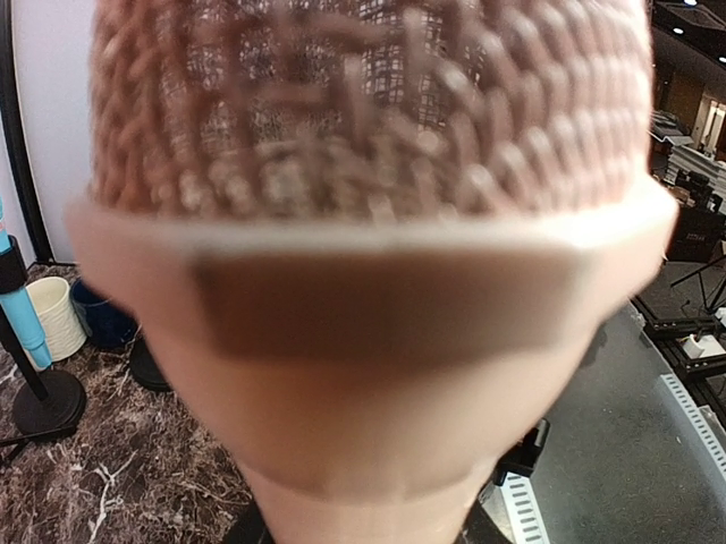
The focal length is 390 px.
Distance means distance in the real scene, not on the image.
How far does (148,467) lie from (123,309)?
0.708 feet

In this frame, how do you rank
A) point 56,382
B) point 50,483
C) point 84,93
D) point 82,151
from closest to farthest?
point 50,483
point 56,382
point 84,93
point 82,151

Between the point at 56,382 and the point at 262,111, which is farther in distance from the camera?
the point at 56,382

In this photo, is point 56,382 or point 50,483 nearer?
point 50,483

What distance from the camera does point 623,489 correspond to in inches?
13.49

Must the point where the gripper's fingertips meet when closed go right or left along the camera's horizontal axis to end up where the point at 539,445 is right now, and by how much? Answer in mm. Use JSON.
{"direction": "right", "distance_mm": 78}

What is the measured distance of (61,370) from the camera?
1.332 ft

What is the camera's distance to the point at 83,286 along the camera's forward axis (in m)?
0.46

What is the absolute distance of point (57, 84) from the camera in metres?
0.51

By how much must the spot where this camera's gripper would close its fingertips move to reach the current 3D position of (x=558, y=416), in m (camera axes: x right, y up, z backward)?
(0.269, -0.135, -0.349)

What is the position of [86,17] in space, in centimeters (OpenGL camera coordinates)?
(-45.2, 43.4, -45.0)

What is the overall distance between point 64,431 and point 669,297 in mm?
3067

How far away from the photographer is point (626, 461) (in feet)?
1.23

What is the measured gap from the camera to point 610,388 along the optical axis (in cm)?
48.4

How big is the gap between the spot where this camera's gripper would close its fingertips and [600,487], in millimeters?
436

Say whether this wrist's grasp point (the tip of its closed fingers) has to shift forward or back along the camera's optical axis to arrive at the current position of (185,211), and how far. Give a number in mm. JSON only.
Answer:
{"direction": "back", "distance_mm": 52}

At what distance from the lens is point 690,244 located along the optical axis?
8.478 ft

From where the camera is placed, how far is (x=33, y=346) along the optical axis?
302mm

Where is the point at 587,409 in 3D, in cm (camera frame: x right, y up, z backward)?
(32.4, -18.9, -45.1)

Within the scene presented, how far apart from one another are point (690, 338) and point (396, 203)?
2.794 feet

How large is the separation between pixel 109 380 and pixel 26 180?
0.50m

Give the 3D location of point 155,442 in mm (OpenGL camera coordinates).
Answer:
(-220, -189, -369)

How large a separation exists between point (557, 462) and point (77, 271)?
83.1cm

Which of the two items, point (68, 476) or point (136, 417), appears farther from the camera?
point (136, 417)

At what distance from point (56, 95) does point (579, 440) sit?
3.285 ft

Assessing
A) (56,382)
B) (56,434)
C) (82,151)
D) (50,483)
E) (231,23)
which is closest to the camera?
(231,23)

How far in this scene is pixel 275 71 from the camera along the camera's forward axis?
36 millimetres
